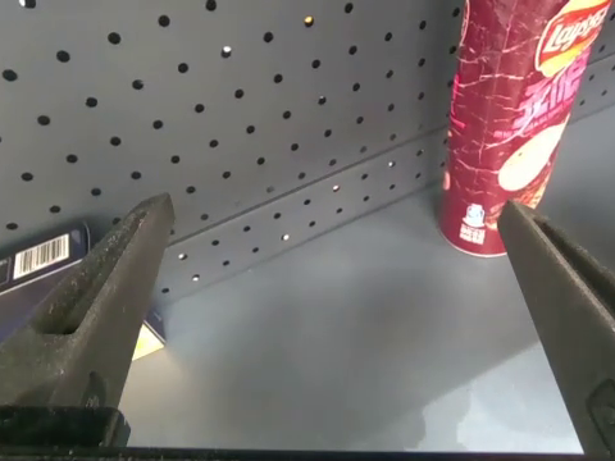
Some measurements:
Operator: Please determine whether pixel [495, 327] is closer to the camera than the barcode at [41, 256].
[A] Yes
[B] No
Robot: B
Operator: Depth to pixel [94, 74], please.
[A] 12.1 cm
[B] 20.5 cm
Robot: B
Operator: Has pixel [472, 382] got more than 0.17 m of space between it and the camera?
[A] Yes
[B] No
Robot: A
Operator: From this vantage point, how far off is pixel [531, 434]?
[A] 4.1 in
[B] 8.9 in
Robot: B
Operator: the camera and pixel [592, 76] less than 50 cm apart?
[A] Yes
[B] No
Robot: A
